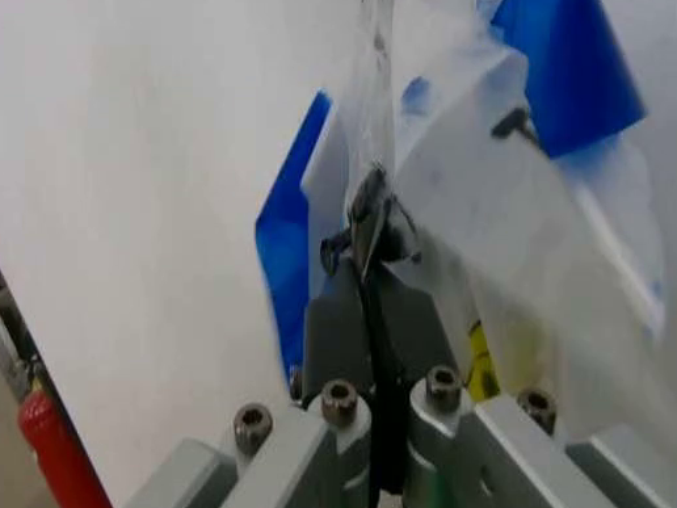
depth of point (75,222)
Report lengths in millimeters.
about 567mm
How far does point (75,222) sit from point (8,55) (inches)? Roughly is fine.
about 7in
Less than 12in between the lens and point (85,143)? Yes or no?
no
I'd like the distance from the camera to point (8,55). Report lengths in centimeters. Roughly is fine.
about 53cm
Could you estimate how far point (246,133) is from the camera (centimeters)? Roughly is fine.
about 41cm
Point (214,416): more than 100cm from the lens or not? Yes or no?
no
